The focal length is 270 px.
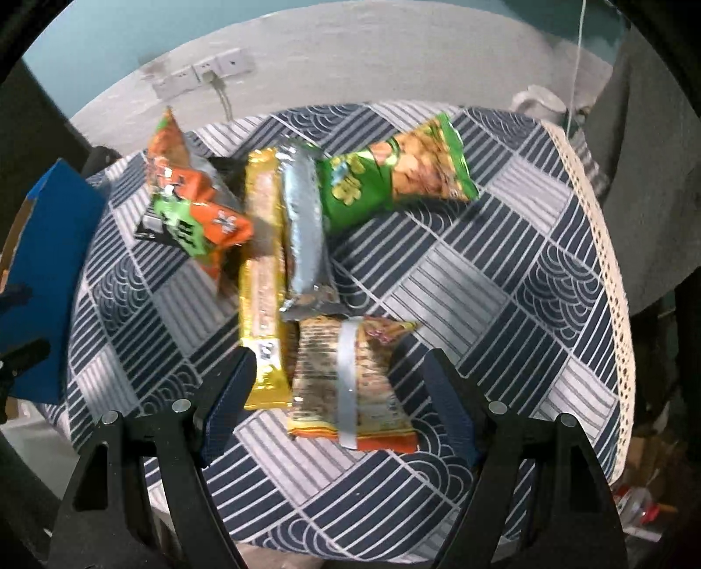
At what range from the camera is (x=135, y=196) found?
10.01 inches

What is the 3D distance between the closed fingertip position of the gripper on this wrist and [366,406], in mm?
32

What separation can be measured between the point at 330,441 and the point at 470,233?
0.19 m

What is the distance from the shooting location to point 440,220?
0.21 metres

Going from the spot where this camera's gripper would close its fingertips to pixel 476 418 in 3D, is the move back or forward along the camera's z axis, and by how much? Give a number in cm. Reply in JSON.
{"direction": "back", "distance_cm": 6.3}

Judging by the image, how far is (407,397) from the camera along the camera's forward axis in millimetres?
170

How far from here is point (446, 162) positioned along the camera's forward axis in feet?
0.54

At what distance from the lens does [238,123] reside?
0.839 ft

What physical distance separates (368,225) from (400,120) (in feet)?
0.42

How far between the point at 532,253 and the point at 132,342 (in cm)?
37.3

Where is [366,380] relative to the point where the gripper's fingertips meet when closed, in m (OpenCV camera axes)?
(0.013, 0.016, 0.009)

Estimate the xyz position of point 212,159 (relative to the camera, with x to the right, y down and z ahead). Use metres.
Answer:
(-0.128, -0.125, 0.232)

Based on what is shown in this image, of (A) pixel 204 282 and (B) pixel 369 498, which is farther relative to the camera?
(A) pixel 204 282

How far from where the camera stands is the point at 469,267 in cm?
19.7

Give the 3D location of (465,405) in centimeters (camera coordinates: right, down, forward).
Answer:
(3.9, 3.8, 7.2)

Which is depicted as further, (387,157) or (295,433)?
(387,157)

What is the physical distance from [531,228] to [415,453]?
0.680 feet

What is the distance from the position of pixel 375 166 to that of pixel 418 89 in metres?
0.69

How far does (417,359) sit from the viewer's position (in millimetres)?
181

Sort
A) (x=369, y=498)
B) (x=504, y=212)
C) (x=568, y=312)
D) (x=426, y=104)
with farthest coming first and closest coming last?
(x=426, y=104) → (x=504, y=212) → (x=568, y=312) → (x=369, y=498)

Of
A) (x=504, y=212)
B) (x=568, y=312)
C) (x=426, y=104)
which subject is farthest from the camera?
(x=426, y=104)

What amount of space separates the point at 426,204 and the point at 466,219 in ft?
0.12

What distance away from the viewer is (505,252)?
0.638ft

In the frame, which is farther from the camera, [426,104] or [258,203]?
[426,104]

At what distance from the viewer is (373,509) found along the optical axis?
12.9cm

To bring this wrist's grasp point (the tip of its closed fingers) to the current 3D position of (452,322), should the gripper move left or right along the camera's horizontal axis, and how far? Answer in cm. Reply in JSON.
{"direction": "right", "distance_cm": 8.2}

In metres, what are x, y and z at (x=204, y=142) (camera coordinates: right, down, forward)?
(-0.158, -0.166, 0.258)
